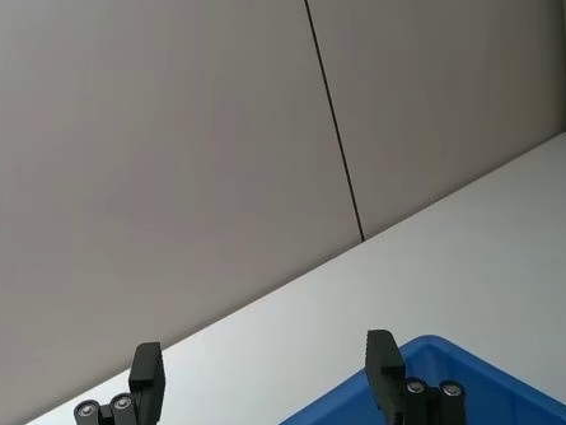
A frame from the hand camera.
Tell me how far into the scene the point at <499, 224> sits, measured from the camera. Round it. 62 centimetres from the camera.
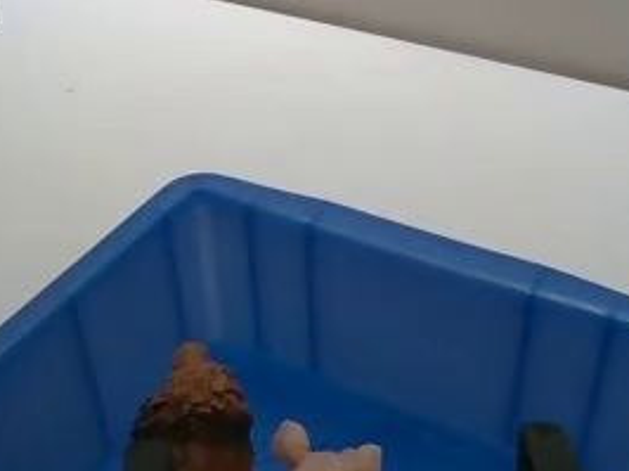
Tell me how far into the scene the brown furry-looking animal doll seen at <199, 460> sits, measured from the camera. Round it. 23 centimetres from the camera.
